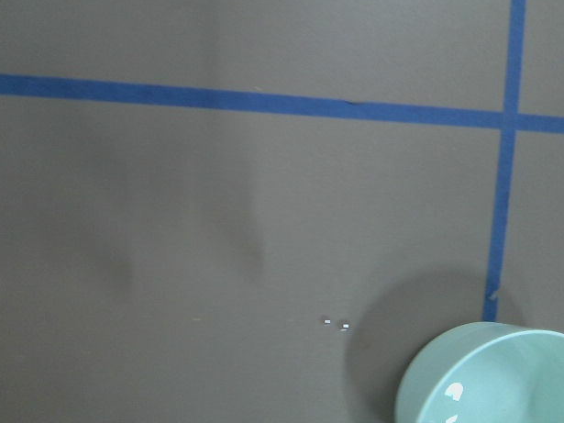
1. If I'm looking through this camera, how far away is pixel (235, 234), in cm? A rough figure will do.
Roughly 23 cm.
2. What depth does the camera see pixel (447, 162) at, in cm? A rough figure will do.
Roughly 25 cm.
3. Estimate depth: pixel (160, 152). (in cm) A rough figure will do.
Roughly 23 cm.
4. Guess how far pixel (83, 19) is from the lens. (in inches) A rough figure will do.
Roughly 8 in.
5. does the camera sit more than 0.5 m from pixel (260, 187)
No.
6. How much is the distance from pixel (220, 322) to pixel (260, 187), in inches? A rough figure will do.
Roughly 3 in.
